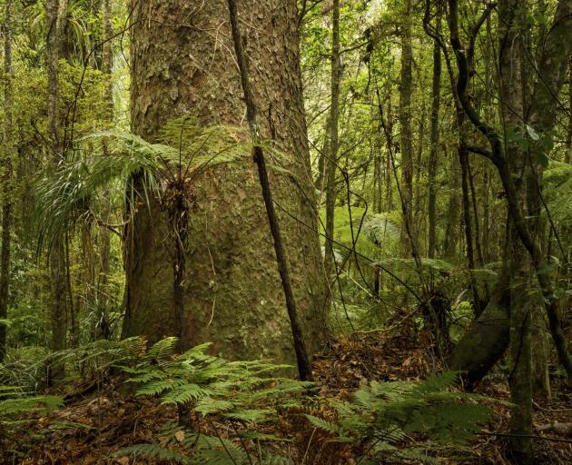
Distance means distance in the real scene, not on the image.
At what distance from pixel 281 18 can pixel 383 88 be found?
545cm

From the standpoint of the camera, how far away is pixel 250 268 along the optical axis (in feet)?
10.6

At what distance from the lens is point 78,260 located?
9273 millimetres

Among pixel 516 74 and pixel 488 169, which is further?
pixel 488 169

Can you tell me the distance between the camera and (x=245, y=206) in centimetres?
333

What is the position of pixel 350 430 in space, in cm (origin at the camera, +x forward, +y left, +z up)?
(195, -27, -83)

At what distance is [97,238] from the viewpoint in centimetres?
333

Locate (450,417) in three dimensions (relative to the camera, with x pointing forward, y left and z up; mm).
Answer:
(1692, -597, -669)

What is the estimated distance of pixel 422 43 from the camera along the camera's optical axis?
7746mm

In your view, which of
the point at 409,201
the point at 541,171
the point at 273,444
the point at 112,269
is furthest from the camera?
the point at 112,269

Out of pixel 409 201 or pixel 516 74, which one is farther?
pixel 409 201

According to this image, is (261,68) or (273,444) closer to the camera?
(273,444)

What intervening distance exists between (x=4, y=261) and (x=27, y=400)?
291 inches

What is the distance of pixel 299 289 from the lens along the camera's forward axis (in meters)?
3.52

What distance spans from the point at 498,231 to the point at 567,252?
6.53 feet

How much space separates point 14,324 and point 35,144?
361 cm

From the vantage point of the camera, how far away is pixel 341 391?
284cm

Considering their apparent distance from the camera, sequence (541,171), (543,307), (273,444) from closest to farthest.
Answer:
(273,444), (541,171), (543,307)

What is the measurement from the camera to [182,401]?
1.55 metres

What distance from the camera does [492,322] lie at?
10.5 ft

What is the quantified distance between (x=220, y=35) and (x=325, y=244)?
296 centimetres

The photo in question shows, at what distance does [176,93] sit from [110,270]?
8.65 meters

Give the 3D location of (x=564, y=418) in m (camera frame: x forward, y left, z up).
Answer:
(3.31, -1.97, -1.31)
